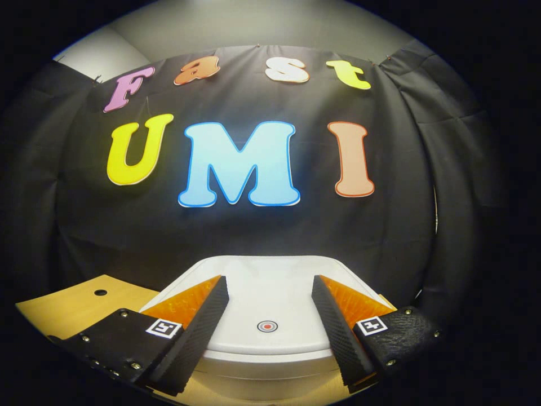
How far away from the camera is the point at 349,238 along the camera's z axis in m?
0.516

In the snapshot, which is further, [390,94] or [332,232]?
[390,94]

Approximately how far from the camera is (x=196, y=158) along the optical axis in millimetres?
483

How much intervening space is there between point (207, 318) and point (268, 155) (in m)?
0.472

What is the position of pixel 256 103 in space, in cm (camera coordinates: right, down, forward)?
(-4.7, -38.4, 52.2)

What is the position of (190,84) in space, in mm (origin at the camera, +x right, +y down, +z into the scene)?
(-321, -545, 519)

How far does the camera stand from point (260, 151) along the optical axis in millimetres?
495

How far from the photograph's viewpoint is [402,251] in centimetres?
52.0

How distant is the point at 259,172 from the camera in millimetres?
489

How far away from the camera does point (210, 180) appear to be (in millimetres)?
482

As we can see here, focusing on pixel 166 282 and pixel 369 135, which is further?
pixel 369 135

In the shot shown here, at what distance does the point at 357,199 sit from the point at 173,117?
703 mm

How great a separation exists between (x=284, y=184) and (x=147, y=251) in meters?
0.504

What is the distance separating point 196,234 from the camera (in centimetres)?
47.9

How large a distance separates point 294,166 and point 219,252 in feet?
1.171

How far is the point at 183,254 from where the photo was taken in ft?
1.556

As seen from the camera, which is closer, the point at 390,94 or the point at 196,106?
the point at 196,106

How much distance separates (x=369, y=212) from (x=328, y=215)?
0.158 m

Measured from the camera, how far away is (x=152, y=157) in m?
0.479

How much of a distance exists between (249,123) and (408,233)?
28.31 inches

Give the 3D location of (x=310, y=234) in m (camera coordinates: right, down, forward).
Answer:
(0.117, 0.102, 0.502)
